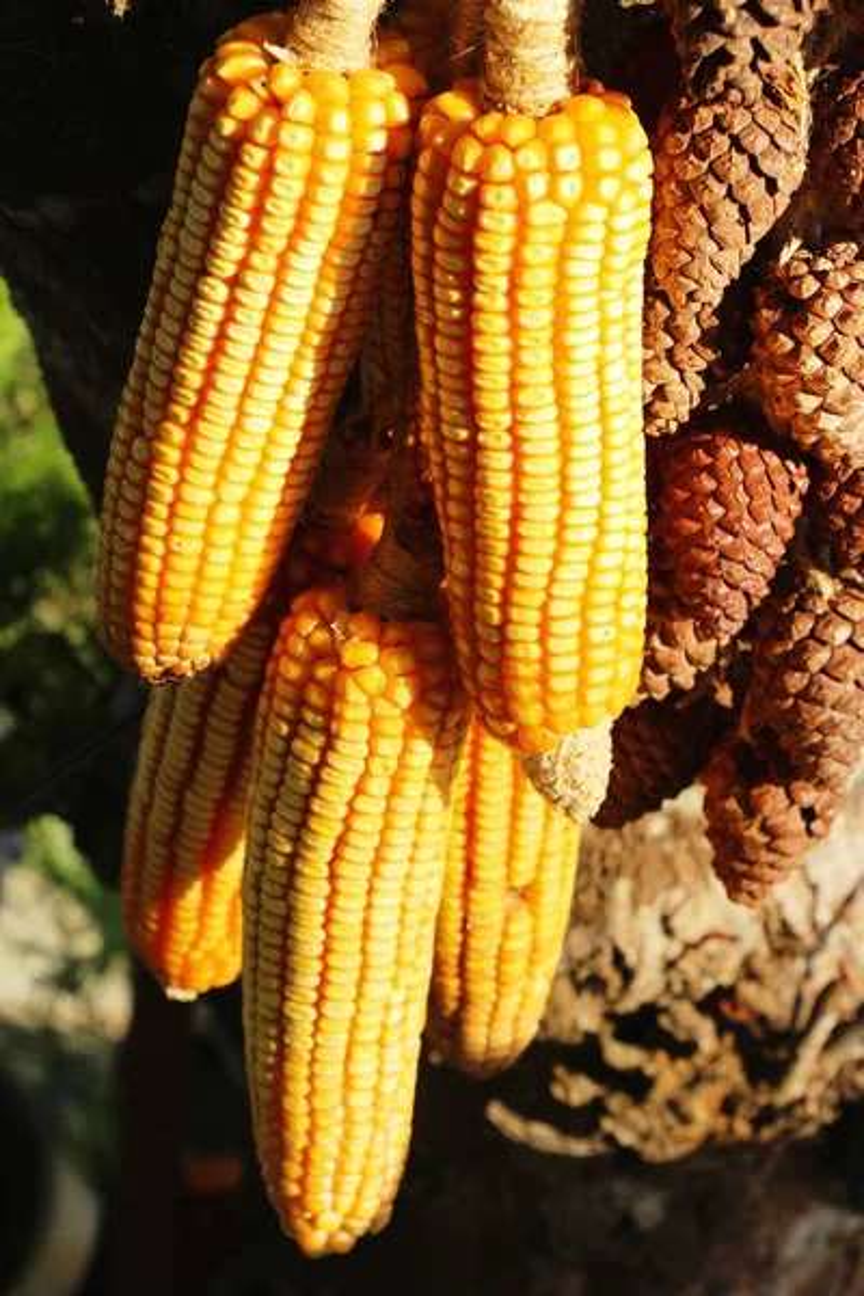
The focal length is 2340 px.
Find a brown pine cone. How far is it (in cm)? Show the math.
Location: (713, 223)
Edges: (649, 430), (765, 68)
Apparent size = sqrt((765 - 649)^2 + (430 - 68)^2) = 380 px
Physical size ≈ 9.5 cm
Distance from the camera = focal length * physical size / apparent size = 2340 * 9.5 / 380 = 58.5 cm
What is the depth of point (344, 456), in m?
0.67
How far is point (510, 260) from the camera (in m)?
0.57
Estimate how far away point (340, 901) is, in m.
0.69
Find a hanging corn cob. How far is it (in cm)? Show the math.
Location: (348, 891)
Edges: (316, 1253), (387, 534)
Apparent size = sqrt((387 - 316)^2 + (1253 - 534)^2) = 722 px
Physical size ≈ 21.2 cm
Distance from the camera = focal length * physical size / apparent size = 2340 * 21.2 / 722 = 68.7 cm
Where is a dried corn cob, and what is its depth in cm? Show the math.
Location: (536, 400)
Edges: (523, 24), (549, 744)
Apparent size = sqrt((549 - 523)^2 + (744 - 24)^2) = 720 px
Physical size ≈ 17.8 cm
Distance from the camera = focal length * physical size / apparent size = 2340 * 17.8 / 720 = 57.9 cm
